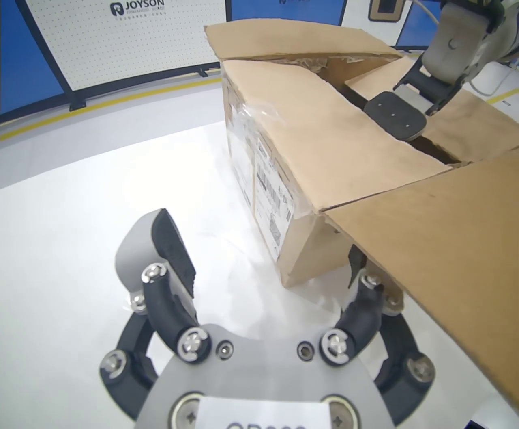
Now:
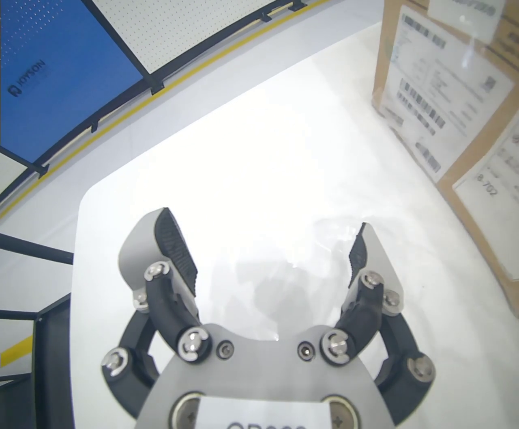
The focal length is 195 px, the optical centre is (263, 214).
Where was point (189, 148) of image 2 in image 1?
[94, 173]
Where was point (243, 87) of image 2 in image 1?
[172, 127]
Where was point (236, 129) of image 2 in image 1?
[138, 166]
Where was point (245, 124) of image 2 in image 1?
[146, 163]
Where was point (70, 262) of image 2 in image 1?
out of view
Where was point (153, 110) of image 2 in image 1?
[68, 127]
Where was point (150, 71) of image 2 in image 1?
[73, 88]
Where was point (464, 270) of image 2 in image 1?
[257, 261]
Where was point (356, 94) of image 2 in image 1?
[224, 157]
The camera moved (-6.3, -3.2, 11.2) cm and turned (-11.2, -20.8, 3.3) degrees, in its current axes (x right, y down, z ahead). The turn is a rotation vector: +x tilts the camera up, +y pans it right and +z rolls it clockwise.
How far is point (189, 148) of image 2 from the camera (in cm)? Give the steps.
Same point in image 1: (94, 173)
Lens distortion: too large to triangulate
Depth by eye ≈ 27.2 cm
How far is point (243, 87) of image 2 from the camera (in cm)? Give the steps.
Same point in image 1: (172, 127)
Lens distortion: small
Without the rotation = (172, 127) rotated by (11.2, 20.8, -3.3) degrees = (238, 92)
Parallax in x = 238 - 243 = -5 px, too small to triangulate
Depth by eye ≈ 134.9 cm
